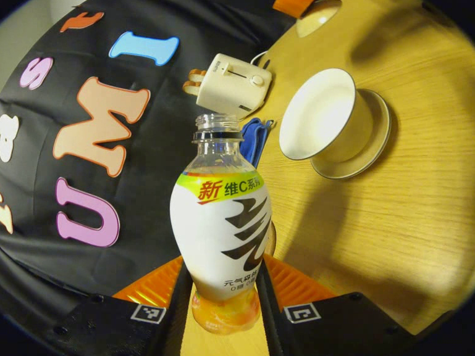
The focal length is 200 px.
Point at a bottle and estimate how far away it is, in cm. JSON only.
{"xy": [220, 203], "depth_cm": 8.9}
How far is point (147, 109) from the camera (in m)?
0.661
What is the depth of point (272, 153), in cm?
31.7
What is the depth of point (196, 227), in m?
0.092
